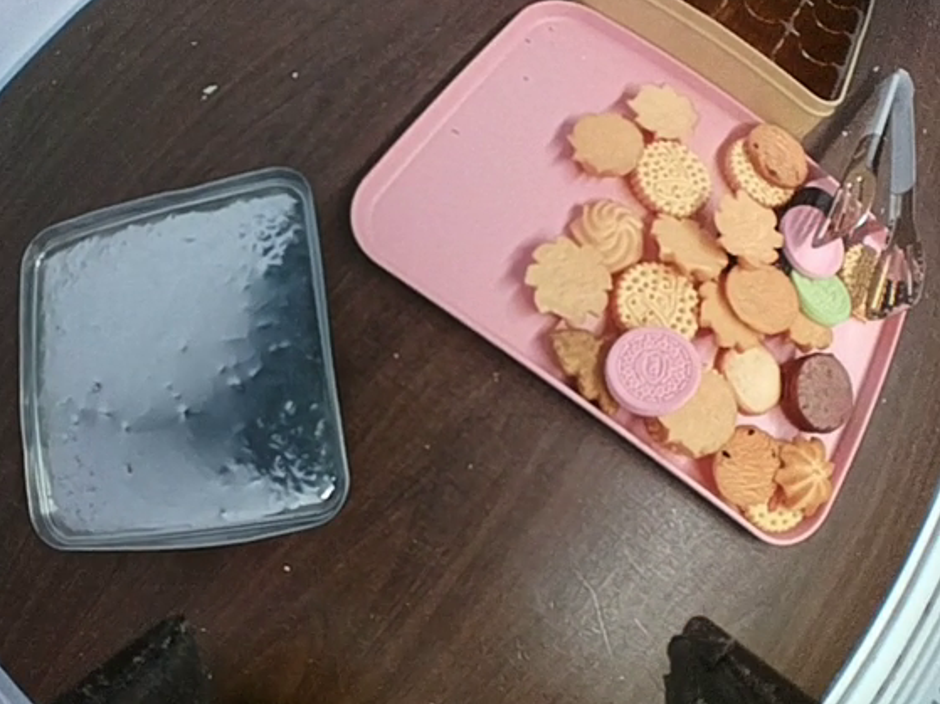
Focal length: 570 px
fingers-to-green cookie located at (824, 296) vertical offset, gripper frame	up: 1.4 cm
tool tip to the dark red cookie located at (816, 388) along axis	16.6 cm
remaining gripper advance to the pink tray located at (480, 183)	24.1 cm
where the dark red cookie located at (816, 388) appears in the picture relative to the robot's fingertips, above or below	above
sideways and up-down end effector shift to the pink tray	right: 2.3 cm, then up: 5.5 cm
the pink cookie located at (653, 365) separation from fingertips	19.1 cm
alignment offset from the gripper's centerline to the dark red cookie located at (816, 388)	right: 20.3 cm, then down: 2.9 cm
